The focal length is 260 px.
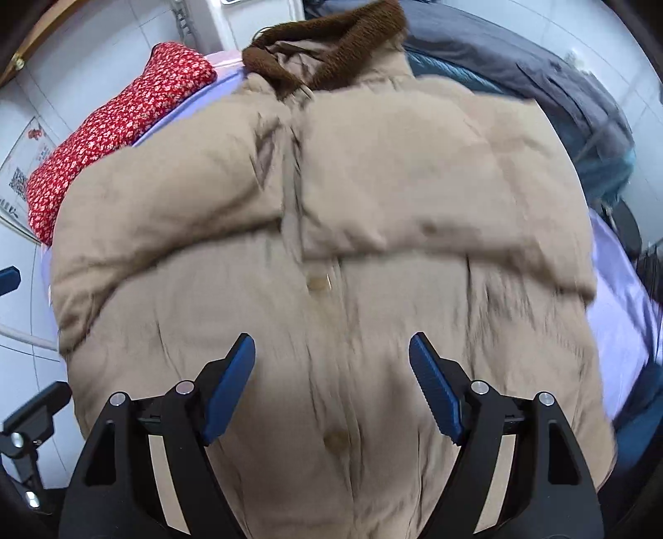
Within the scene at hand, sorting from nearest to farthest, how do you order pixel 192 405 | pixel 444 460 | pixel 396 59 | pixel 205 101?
1. pixel 192 405
2. pixel 444 460
3. pixel 396 59
4. pixel 205 101

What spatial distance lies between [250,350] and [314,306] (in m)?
0.067

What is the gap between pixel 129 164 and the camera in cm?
15.2

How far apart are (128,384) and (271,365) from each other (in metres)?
0.126

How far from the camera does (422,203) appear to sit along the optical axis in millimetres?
171

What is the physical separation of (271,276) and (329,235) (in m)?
0.049

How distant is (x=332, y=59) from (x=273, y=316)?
29.7cm

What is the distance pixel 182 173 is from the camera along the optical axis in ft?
0.480

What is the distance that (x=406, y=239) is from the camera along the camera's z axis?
0.177 metres

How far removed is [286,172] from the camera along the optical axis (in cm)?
20.1

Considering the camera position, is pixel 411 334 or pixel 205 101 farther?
pixel 205 101

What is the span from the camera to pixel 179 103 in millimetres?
329

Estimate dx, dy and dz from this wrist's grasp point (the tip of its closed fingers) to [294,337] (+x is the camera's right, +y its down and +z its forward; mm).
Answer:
(-25, 8, 32)

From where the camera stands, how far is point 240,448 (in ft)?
0.424

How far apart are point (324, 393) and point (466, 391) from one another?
0.100 m

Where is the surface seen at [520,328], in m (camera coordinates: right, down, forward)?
(0.149, 0.047, 0.156)

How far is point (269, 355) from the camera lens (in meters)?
0.154

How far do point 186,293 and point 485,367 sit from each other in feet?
0.737

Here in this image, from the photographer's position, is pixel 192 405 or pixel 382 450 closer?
pixel 192 405

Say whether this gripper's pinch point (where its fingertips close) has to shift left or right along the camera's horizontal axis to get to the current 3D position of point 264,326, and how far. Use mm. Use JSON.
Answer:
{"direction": "left", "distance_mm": 45}

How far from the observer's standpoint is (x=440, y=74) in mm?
584

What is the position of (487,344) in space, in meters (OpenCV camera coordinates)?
(0.115, 0.055, 0.156)

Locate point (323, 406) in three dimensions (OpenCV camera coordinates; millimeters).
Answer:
(-5, 87, 145)

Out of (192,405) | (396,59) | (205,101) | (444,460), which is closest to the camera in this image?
(192,405)

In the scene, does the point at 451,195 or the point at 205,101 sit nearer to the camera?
the point at 451,195

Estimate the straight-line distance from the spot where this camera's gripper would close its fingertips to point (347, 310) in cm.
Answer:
4.5

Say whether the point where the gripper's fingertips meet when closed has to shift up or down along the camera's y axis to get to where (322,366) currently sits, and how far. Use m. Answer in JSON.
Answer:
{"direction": "down", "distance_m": 0.025}
